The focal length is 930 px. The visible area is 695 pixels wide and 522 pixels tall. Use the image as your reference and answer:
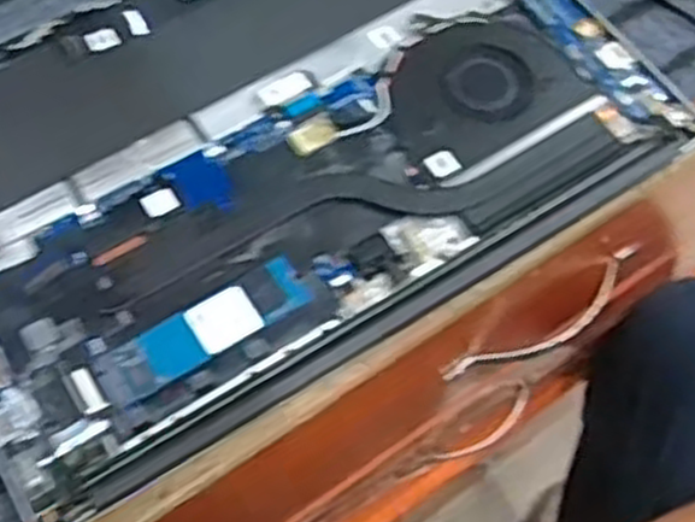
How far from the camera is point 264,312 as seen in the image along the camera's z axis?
363 mm

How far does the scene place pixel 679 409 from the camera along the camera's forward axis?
654mm

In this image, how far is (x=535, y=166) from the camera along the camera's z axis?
40.2cm

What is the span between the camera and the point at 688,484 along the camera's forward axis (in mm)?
638

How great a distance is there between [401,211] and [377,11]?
0.367 ft

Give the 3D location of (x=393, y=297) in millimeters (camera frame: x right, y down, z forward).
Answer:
(18, 14, 374)

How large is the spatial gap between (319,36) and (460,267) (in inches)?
5.22

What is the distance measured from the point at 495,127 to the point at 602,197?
0.054 meters

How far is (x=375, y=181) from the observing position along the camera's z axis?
392mm

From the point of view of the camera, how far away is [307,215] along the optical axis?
38.3 cm

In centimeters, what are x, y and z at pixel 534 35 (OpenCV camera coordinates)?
(8.6, -10.5, 43.2)

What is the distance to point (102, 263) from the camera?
0.366m

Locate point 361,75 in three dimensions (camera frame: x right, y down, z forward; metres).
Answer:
(0.006, -0.085, 0.419)

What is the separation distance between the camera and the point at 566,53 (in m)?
0.428

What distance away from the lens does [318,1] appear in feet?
1.450

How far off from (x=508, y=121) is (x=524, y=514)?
0.813 m
